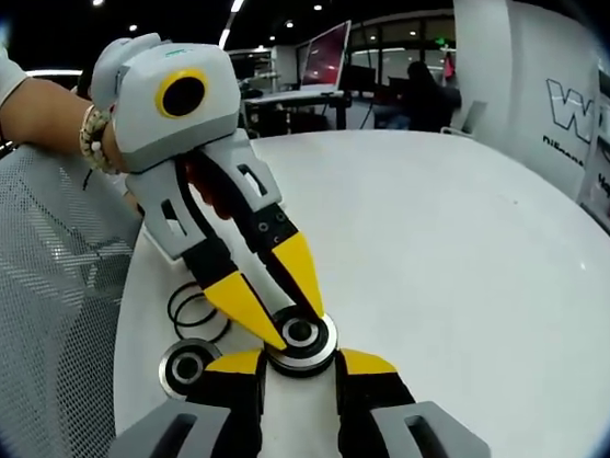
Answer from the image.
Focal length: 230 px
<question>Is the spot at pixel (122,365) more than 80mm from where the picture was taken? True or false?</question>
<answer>True</answer>
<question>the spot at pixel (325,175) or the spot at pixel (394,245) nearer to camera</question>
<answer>The spot at pixel (394,245)</answer>
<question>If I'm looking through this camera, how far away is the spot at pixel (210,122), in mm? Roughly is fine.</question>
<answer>111mm</answer>
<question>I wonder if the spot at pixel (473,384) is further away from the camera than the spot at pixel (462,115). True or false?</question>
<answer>False</answer>
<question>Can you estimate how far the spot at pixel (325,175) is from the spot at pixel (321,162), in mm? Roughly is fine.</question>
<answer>60mm</answer>
